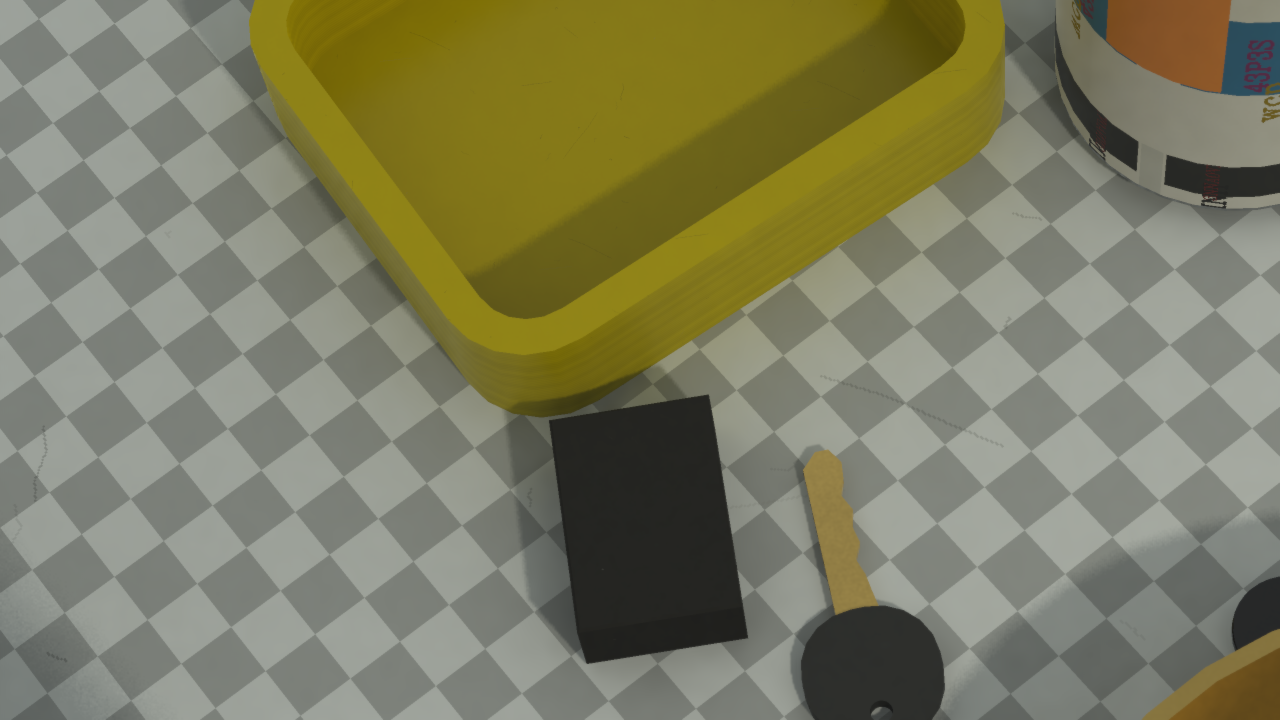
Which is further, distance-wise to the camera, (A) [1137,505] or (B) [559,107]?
(B) [559,107]

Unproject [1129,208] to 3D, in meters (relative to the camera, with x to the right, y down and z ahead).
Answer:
(0.091, -0.028, 0.630)

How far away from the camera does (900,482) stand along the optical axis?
0.61 meters

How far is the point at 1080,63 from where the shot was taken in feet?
2.00

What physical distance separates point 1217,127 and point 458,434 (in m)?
0.15

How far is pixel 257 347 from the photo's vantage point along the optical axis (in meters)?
0.63

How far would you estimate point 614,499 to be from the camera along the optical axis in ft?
1.96

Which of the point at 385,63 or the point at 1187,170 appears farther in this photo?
the point at 385,63

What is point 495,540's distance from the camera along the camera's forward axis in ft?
2.01

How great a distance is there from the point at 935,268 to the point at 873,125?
32 millimetres

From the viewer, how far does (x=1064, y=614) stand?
1.953ft

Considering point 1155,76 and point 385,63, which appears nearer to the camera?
point 1155,76

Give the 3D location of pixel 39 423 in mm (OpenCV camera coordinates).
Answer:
(-112, 12, 632)

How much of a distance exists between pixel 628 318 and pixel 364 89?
84 millimetres

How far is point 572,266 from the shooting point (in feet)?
2.07

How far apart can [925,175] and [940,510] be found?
6.6 centimetres

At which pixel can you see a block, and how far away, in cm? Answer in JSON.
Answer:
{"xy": [647, 529], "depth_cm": 59.3}

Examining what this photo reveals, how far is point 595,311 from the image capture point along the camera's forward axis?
1.973 feet
